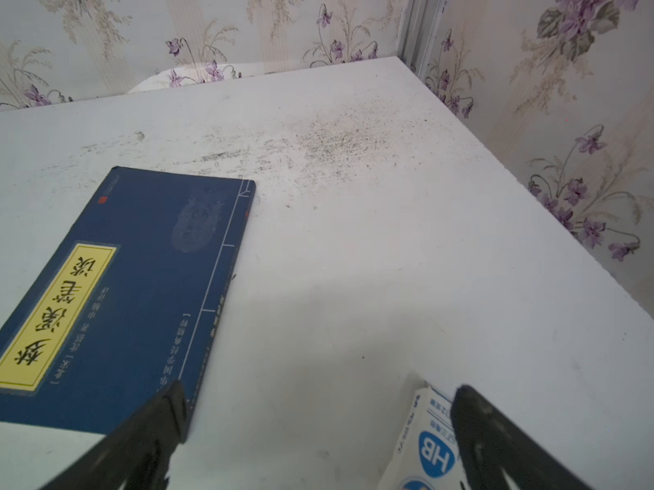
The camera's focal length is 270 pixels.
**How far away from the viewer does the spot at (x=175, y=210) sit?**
223 mm

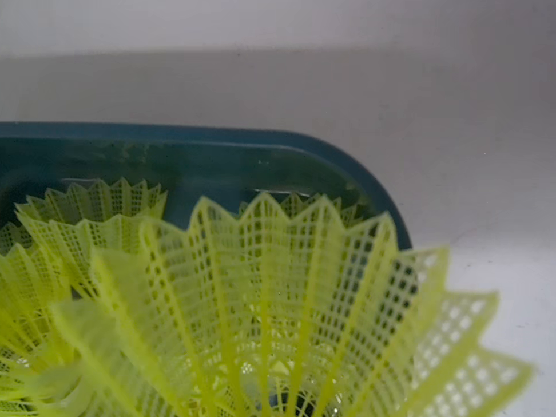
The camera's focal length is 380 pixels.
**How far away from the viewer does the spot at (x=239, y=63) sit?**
195 mm

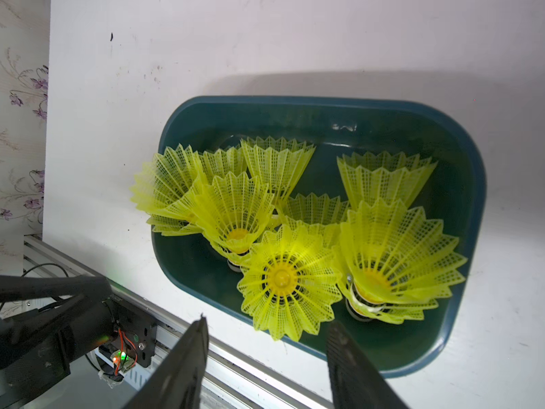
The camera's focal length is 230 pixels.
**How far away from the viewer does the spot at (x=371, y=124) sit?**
167 mm

